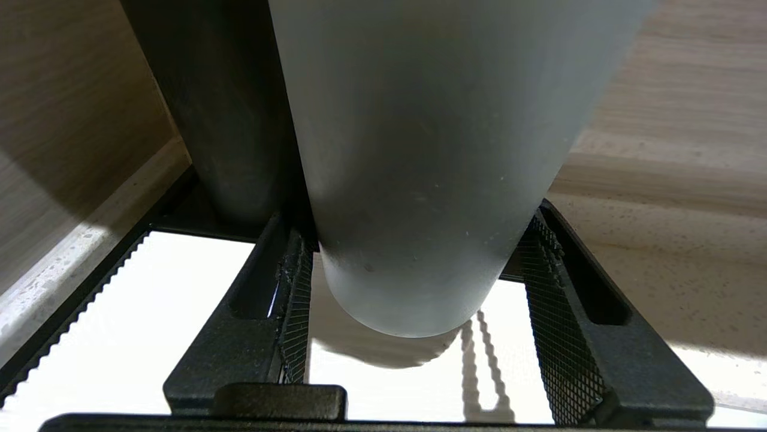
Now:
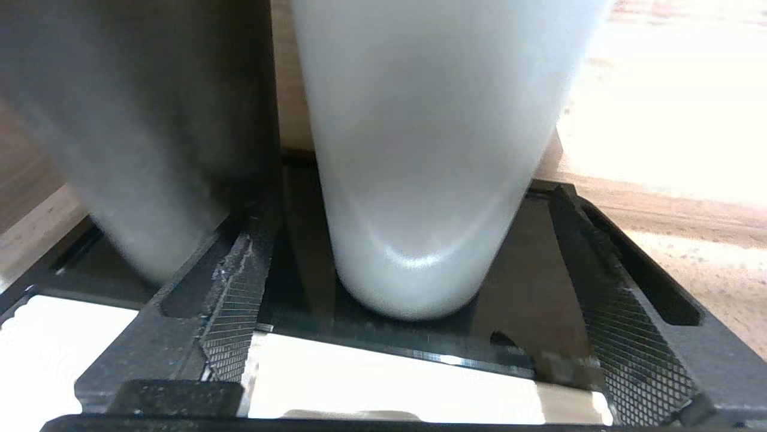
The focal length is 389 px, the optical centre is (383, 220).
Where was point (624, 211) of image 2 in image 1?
[575, 182]
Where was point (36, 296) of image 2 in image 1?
[153, 232]
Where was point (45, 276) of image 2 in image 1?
[157, 217]
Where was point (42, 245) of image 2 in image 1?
[136, 206]
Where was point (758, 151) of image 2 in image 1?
[666, 132]
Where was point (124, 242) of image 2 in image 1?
[221, 186]
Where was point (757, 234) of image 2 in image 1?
[676, 198]
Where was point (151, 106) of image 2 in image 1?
[256, 95]
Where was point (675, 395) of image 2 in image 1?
on the gripper
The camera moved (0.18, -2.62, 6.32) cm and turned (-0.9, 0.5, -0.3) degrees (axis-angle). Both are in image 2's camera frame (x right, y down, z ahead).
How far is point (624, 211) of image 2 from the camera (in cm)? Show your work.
Match in image 1: (575, 182)
Lens distortion: small
With the camera's turn undone = (575, 182) rotated by (0.9, -0.5, 0.3) degrees = (571, 177)
Disparity in x = 571 - 624 = -53 px
Pixels from centre = 571 - 383 = 188 px
Depth = (focal length · move right - pixels from centre · move ahead) / disparity = (389 · 0.18 - 188 · 6.32) / (-53) = (70.02 - 1188.16) / (-53) = -1118.14 / (-53) = 21.1 cm
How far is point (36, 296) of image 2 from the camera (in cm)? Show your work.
Match in image 1: (153, 232)
Lens distortion: small
With the camera's turn undone = (153, 232) rotated by (0.9, -0.5, 0.3) degrees = (148, 225)
Disparity in x = 148 - 36 = 112 px
Pixels from centre = 148 - 383 = -235 px
Depth = (focal length · move right - pixels from centre · move ahead) / disparity = (389 · 0.18 - (-235) · 6.32) / 112 = (70.02 - (-1485.2)) / 112 = 1555.22 / 112 = 13.9 cm
